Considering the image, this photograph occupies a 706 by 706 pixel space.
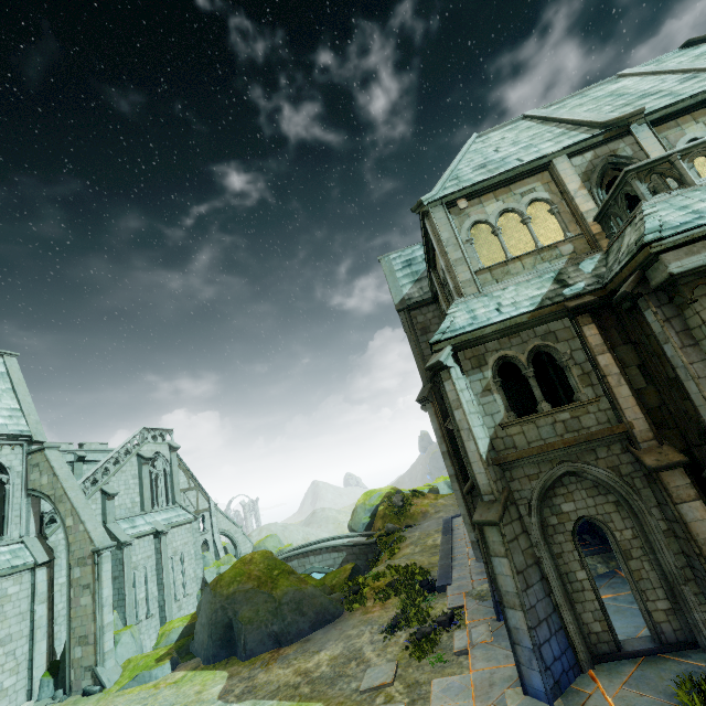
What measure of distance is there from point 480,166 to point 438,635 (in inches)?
693

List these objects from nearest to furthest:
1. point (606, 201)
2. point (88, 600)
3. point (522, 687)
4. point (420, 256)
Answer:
point (522, 687) → point (606, 201) → point (88, 600) → point (420, 256)

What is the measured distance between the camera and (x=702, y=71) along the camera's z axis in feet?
42.9

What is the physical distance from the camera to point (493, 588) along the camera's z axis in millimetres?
11508

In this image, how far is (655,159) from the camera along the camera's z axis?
29.9 feet

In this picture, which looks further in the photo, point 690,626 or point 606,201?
point 606,201

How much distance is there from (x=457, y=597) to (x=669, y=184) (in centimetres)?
1624

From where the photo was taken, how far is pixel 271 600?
52.2 feet

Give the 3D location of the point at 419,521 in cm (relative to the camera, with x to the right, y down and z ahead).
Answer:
(612, 1543, 3238)

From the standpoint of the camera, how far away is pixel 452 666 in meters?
9.98

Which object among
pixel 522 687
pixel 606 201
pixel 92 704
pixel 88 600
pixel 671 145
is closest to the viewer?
pixel 522 687

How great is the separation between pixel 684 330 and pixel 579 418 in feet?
9.90

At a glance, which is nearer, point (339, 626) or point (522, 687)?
point (522, 687)

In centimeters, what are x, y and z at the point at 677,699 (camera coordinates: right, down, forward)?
(619, 661, 672)

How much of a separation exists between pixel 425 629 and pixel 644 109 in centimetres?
1860

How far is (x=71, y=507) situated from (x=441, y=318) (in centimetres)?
2234

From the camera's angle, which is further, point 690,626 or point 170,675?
point 170,675

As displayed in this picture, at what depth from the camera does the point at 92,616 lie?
16453 millimetres

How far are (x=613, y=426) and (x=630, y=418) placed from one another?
0.44 m

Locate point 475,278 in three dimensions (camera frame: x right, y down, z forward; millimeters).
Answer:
(4181, -2531, 12000)

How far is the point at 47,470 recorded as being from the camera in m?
19.2

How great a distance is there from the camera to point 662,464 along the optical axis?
808 centimetres

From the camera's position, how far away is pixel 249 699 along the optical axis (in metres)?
11.6
